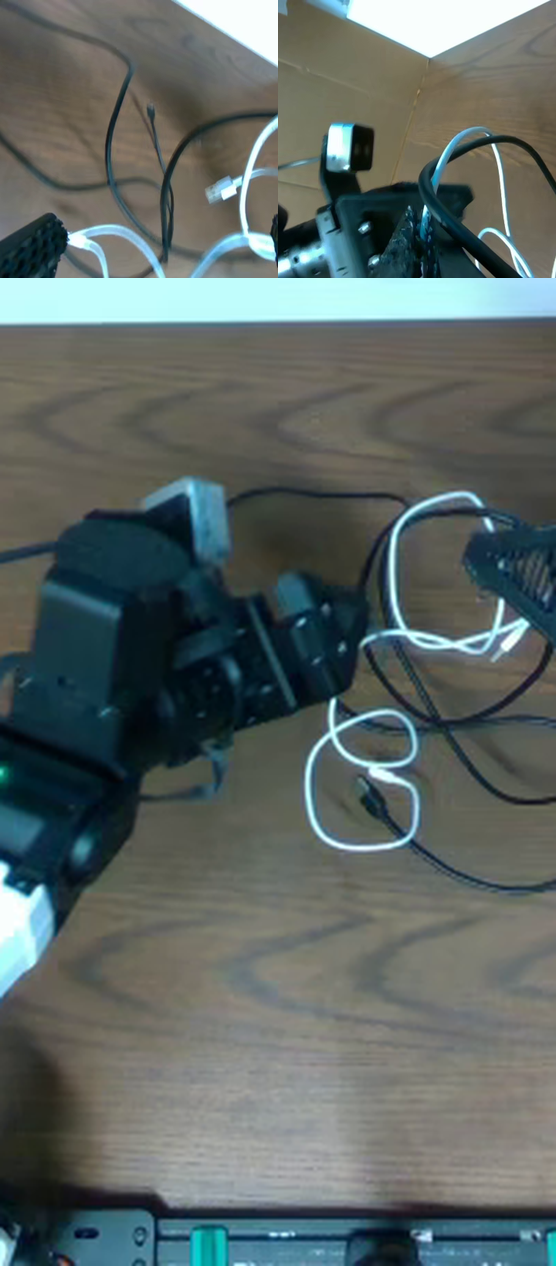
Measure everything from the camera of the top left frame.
From the camera's viewpoint, is the spot at pixel (29, 140) closer in than the spot at pixel (78, 24)? Return a boolean.
true
Which one's further back, the spot at pixel (135, 24) or the spot at pixel (2, 65)?
the spot at pixel (135, 24)
So how far away from us is the spot at pixel (3, 201) in this picture in inches?
10.9 inches
What's the length of the vector from the spot at pixel (147, 85) to the spot at pixel (3, 201) in inches?
10.6 inches
From the camera's point of view, is the spot at pixel (169, 190) more than 30 inches away? Return a boolean.
false
I want to know how far the spot at pixel (2, 65) is from the spot at pixel (78, 24). In inches, please.
5.0 inches
depth from camera for the spot at pixel (147, 85)
In inches, please.
16.9 inches
